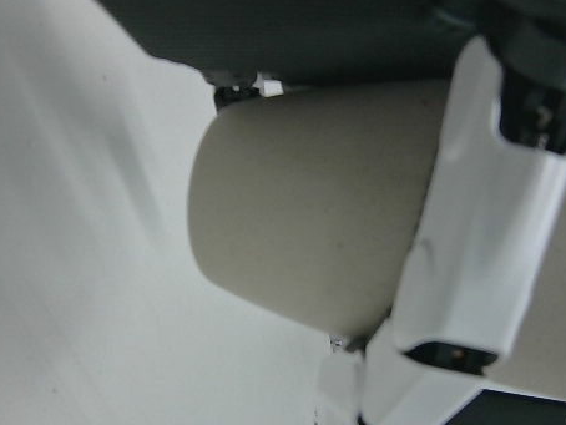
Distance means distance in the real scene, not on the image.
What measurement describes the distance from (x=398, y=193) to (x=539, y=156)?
0.102 ft

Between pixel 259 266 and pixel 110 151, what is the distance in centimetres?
19.6

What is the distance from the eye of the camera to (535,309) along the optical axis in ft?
0.29

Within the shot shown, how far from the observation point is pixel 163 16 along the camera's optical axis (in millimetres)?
88

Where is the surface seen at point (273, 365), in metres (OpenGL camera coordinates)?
(-0.008, -0.137, -0.511)

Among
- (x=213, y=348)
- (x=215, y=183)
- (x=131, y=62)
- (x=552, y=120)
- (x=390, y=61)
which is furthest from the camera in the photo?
(x=213, y=348)

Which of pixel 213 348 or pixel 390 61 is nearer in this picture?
pixel 390 61

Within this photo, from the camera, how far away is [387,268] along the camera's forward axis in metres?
0.10

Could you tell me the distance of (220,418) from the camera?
40.1cm

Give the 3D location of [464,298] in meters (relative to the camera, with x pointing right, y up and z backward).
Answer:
(0.025, -0.012, -0.078)

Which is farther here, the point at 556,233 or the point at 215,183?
the point at 215,183

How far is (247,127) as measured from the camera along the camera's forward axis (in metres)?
0.12

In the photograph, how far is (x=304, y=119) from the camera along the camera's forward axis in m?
0.12

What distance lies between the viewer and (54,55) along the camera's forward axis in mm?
255

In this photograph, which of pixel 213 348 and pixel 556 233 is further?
pixel 213 348

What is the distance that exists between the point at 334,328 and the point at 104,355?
0.20 metres

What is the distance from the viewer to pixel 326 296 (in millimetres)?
111

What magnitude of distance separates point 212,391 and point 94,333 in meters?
0.14

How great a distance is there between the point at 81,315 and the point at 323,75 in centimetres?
20.3

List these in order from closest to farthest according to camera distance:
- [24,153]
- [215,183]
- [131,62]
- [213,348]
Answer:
[215,183], [24,153], [131,62], [213,348]

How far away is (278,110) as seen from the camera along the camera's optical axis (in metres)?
0.12

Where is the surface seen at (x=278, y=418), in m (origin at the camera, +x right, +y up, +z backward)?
(-0.004, -0.187, -0.519)

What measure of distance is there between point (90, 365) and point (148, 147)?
121 mm
